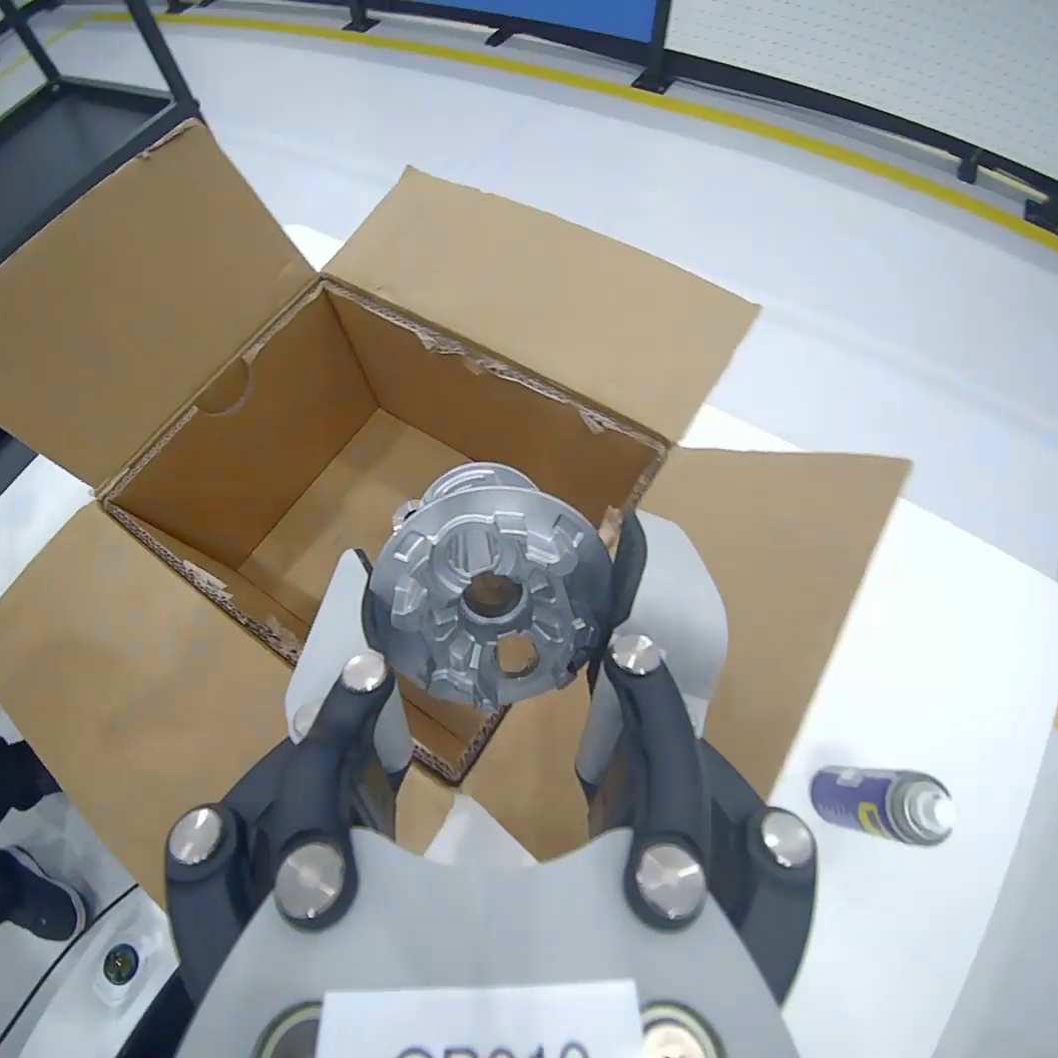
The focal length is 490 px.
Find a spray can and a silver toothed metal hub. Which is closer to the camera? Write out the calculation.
Spray can: pixel (879, 808), depth ≈ 29.2 cm
Silver toothed metal hub: pixel (488, 597), depth ≈ 10.8 cm
Comparison: 10.8 < 29.2
Closer: silver toothed metal hub
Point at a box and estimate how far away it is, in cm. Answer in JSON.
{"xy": [219, 442], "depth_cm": 36.6}
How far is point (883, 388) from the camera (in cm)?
126.6
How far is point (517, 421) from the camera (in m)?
0.375
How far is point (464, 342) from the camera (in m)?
0.342
